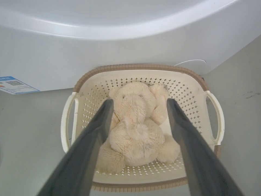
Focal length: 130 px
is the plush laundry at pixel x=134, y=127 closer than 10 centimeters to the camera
no

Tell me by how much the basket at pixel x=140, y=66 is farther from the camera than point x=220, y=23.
10.2 centimeters

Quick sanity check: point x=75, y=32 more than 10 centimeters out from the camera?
yes

